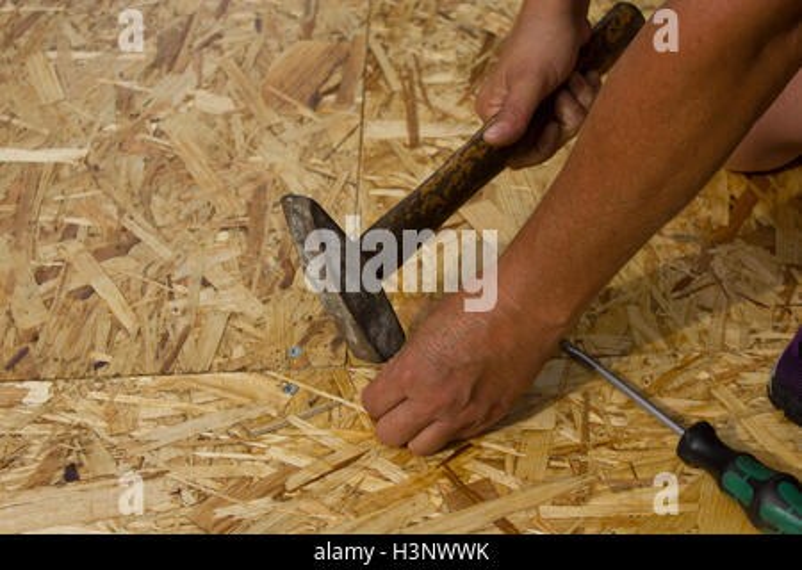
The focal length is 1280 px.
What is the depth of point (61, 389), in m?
0.82
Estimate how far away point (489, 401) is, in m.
0.76
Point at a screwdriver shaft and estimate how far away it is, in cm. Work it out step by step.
Position in the image: (621, 385)
Edges: (560, 341), (683, 433)
Size in pixels = √((683 − 560)² + (433 − 341)²) = 154 px
Real size ≈ 9.7 cm
Distance = focal length × real size / size in pixels = 1280 × 9.7 / 154 = 80.6 cm
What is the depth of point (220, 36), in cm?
105.1
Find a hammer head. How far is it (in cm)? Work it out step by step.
Position in the image: (343, 305)
Edges: (289, 195), (387, 358)
Size in pixels = √((387 − 289)² + (358 − 195)²) = 190 px
Real size ≈ 11.2 cm
Distance = focal length × real size / size in pixels = 1280 × 11.2 / 190 = 75.5 cm
